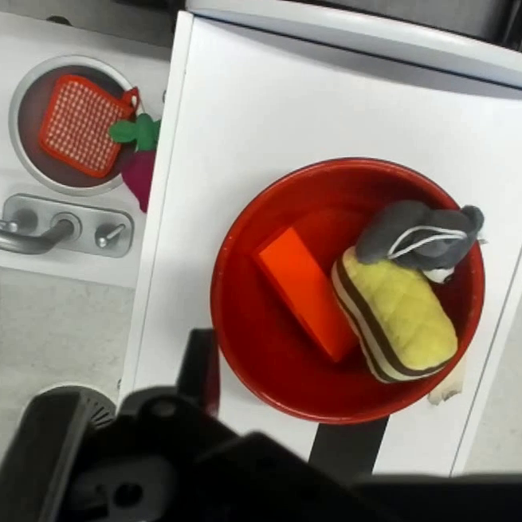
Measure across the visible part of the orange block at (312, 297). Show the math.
Real span ~ 9.1 cm
Edges: (272, 240), (349, 350)
Span in pixels = sqrt((349 - 272)**2 + (350 - 240)**2) = 134 px
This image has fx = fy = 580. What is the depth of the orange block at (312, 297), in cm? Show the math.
Depth = focal length * real span / span in pixels = 580 * 9.1 / 134 = 39.4 cm
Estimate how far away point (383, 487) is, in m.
0.100
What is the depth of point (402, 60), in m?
0.349
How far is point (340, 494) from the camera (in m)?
0.087
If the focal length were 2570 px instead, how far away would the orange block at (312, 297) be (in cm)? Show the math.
Depth = focal length * real span / span in pixels = 2570 * 9.1 / 134 = 174.5 cm
